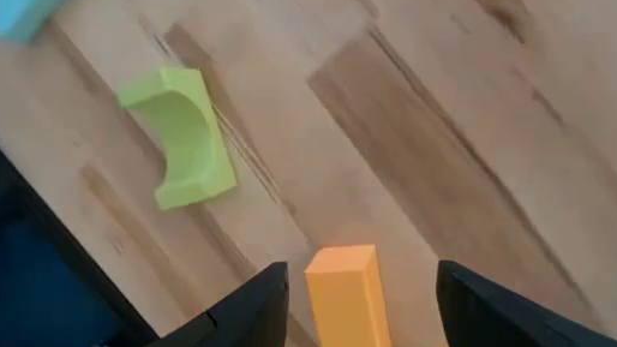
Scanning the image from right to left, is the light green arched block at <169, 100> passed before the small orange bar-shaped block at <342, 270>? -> no
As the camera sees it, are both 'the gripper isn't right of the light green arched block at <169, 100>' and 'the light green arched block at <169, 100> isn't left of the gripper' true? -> no
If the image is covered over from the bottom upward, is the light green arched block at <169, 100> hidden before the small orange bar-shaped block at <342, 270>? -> no
